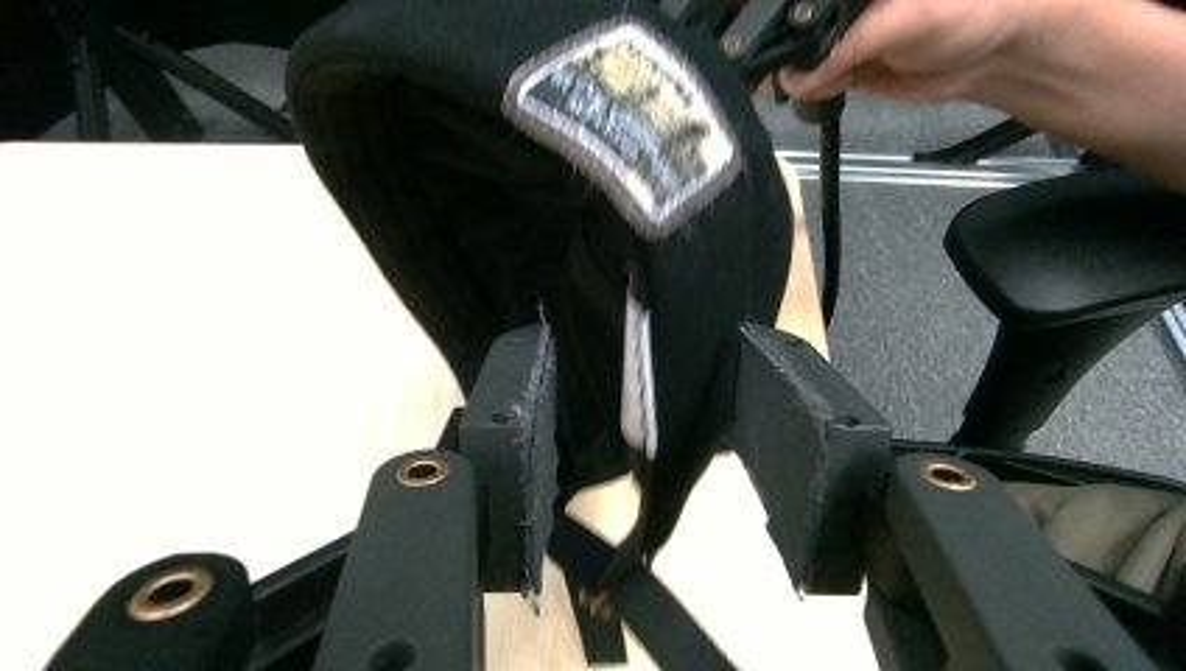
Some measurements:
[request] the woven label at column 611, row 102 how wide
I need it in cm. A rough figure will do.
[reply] Somewhere near 4 centimetres.
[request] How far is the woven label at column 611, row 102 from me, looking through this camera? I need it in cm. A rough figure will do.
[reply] It's roughly 10 centimetres from the lens.
